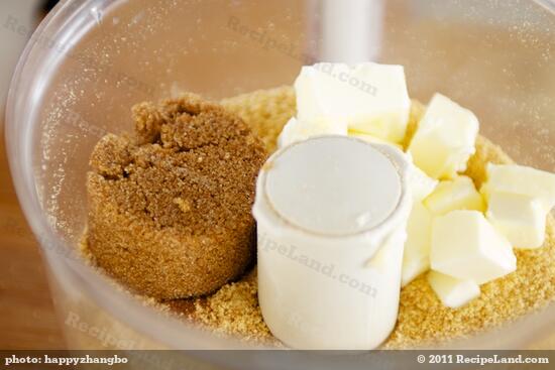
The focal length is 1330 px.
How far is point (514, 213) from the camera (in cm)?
40.9
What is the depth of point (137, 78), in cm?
47.0
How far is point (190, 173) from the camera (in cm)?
40.7
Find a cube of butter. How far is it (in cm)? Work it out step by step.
Location: (356, 97)
Endpoints: (295, 84), (409, 109)
Size in the image = √((409 − 295)² + (109 − 84)²) = 117 px
Physical size ≈ 3.8 cm
Depth = focal length × physical size ÷ size in the image = 1330 × 3.8 ÷ 117 = 43.2 cm
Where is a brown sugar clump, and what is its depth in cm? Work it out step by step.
Location: (176, 200)
Endpoints: (147, 294), (202, 101)
Size in the image = √((202 − 147)² + (294 − 101)²) = 201 px
Physical size ≈ 6.1 cm
Depth = focal length × physical size ÷ size in the image = 1330 × 6.1 ÷ 201 = 40.4 cm
